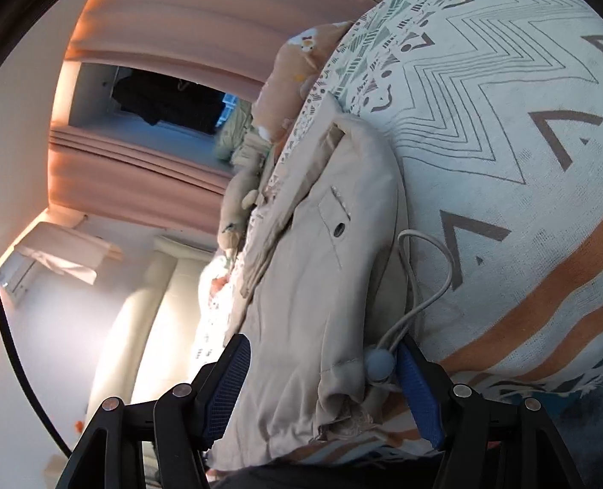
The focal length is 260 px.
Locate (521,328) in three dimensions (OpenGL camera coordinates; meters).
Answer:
(0.089, -0.032, -0.075)

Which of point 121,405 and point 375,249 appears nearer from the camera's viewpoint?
point 121,405

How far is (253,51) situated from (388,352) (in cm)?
173.5

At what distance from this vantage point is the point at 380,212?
0.13 m

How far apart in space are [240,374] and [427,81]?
0.24 metres

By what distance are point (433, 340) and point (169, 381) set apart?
4.744 feet

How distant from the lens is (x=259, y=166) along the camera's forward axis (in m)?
1.59

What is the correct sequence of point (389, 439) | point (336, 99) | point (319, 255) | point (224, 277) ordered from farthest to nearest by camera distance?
point (224, 277), point (336, 99), point (319, 255), point (389, 439)

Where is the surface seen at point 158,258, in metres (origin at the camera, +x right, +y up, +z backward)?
(-1.149, -0.087, -1.891)

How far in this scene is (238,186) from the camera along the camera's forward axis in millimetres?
1504

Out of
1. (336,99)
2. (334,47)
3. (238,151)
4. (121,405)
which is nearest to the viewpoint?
(121,405)

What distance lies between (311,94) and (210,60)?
1052 millimetres

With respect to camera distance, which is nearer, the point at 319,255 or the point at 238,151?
the point at 319,255

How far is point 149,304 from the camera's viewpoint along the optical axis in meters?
1.53

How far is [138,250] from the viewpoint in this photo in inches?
74.87

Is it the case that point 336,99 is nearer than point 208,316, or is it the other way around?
point 336,99

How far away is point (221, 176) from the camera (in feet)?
5.74

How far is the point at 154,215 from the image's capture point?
1860 mm

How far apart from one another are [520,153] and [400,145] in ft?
0.32

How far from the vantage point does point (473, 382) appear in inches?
3.84

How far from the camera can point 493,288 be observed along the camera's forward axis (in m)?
0.09

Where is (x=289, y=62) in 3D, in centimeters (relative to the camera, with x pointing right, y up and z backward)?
(-6.3, 76.1, -90.8)

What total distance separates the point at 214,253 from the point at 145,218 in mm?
658
